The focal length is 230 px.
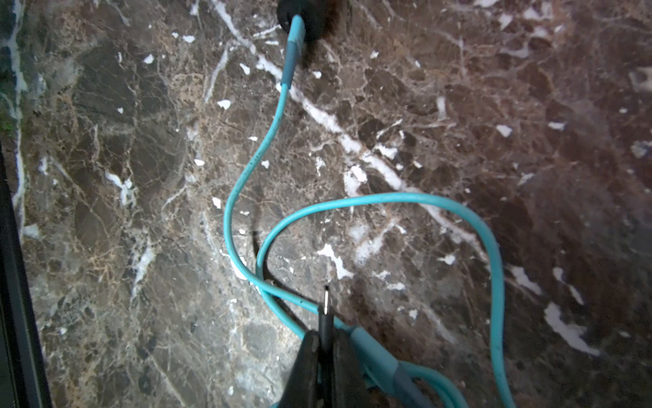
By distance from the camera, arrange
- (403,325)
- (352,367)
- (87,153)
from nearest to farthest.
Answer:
1. (352,367)
2. (403,325)
3. (87,153)

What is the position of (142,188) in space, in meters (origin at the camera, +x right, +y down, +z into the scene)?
(-0.108, -0.012, 0.137)

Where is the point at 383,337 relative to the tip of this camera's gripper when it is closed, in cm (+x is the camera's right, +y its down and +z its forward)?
(2.6, 0.2, 0.5)

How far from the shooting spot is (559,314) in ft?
0.294

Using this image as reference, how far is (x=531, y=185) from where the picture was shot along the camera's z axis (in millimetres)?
97

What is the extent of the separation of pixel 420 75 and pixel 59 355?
0.247 m

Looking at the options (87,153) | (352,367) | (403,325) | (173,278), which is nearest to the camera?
(352,367)

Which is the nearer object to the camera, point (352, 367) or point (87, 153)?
point (352, 367)

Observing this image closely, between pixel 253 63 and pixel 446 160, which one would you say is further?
pixel 253 63

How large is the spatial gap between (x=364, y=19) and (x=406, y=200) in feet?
0.313

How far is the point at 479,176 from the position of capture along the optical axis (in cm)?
10.2

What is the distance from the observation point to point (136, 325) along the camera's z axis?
0.125 meters

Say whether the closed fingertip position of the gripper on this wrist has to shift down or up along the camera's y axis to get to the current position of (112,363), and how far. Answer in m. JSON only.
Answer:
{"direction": "down", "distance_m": 0.028}

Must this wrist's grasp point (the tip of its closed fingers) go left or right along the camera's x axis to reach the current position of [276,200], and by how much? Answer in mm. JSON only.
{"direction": "left", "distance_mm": 25}

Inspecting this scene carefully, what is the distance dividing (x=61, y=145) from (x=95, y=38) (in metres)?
0.075

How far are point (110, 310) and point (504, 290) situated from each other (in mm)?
200

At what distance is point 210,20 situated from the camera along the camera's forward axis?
0.475 ft

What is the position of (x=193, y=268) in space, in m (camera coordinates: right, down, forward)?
(-0.070, 0.030, 0.123)

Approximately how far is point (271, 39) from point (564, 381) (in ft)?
0.661

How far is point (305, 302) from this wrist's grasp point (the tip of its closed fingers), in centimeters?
1.8

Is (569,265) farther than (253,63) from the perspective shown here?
No

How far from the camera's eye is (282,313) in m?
0.109

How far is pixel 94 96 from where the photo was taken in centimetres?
15.5

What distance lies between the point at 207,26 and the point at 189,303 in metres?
0.156

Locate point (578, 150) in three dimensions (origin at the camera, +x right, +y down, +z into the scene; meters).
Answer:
(0.108, -0.024, 0.096)

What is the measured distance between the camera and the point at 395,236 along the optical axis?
0.345 feet

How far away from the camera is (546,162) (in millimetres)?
98
